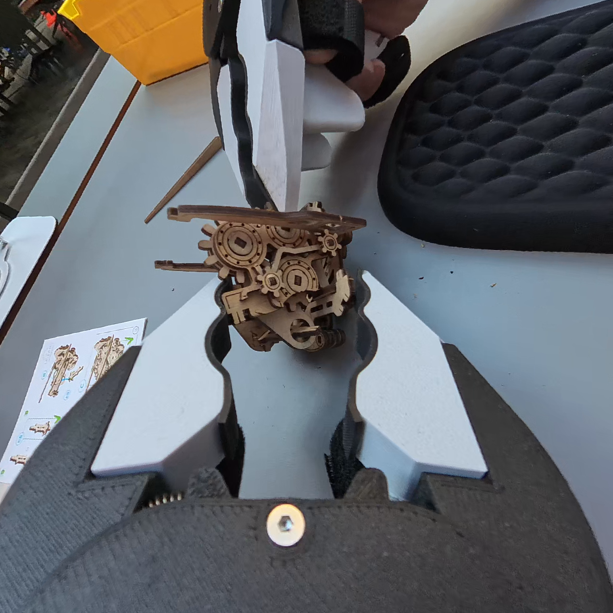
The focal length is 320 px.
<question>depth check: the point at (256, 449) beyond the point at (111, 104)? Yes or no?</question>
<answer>No</answer>
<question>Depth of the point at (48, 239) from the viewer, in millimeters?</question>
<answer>376</answer>
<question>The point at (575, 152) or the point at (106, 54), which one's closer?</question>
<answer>point at (575, 152)</answer>
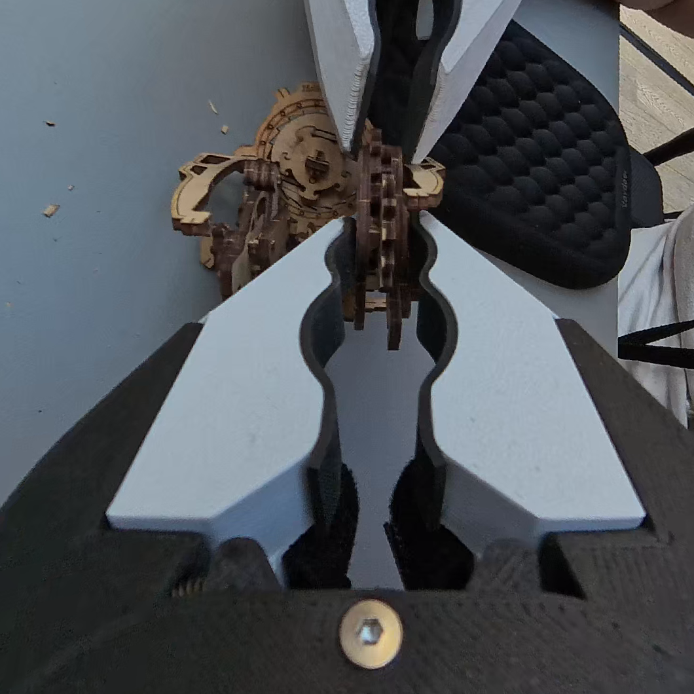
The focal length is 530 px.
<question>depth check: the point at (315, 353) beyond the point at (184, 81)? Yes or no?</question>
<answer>No</answer>
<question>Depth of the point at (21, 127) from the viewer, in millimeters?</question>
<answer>155</answer>
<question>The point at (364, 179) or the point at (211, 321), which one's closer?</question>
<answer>point at (211, 321)</answer>
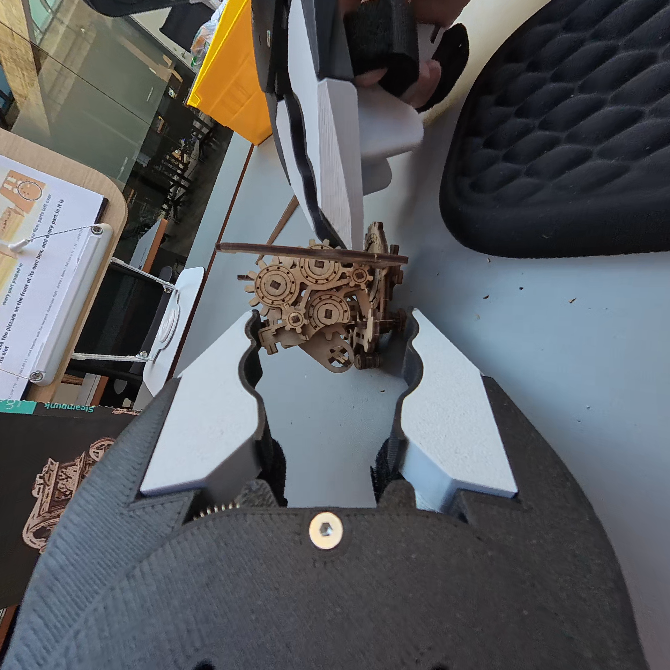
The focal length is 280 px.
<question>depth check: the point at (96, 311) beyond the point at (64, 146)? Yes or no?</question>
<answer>No</answer>
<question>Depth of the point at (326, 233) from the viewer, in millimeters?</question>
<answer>139</answer>
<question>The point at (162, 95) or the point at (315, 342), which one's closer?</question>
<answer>point at (315, 342)</answer>
